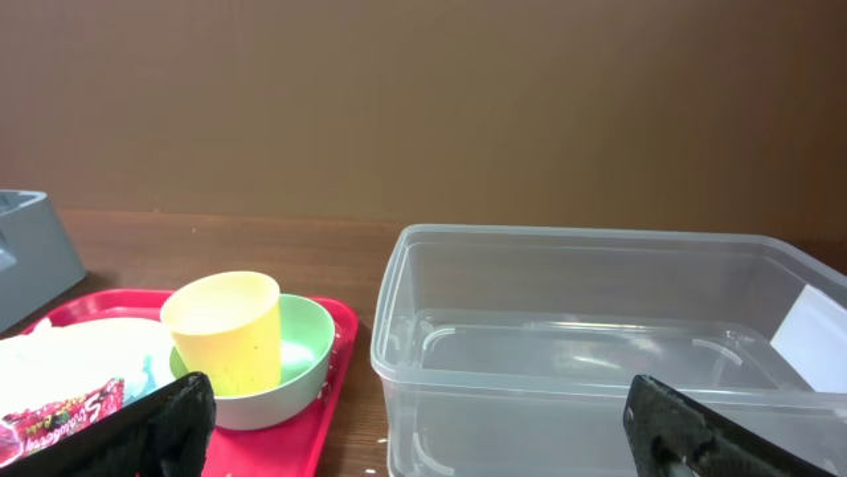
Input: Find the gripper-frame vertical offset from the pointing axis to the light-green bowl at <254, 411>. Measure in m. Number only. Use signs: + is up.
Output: -0.150
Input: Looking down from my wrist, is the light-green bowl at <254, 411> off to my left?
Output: yes
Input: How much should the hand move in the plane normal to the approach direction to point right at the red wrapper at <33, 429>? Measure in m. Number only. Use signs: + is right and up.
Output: (-0.247, -0.154)
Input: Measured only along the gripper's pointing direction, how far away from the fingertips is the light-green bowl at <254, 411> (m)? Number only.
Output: 0.136
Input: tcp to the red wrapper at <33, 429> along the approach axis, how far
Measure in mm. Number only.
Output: 123
